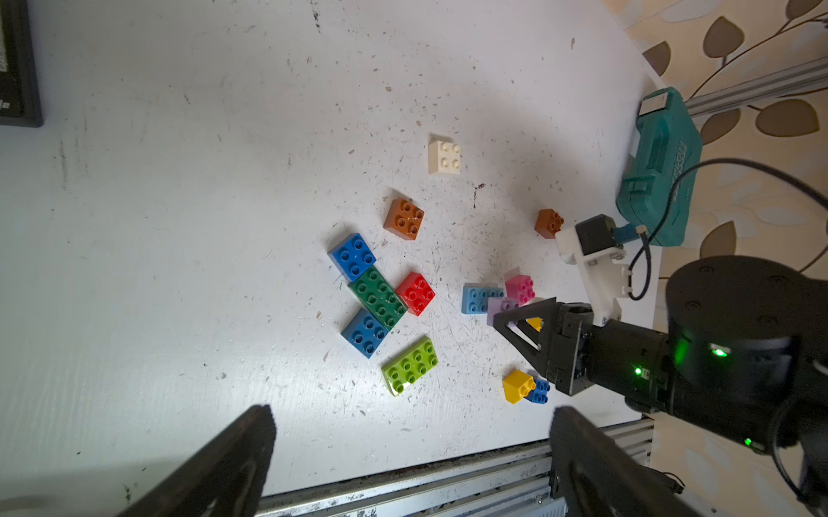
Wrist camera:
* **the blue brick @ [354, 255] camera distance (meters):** 0.27
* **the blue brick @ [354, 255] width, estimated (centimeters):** 3
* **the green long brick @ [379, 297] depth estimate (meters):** 0.29
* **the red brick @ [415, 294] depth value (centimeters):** 31
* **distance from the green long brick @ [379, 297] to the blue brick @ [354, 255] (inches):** 2
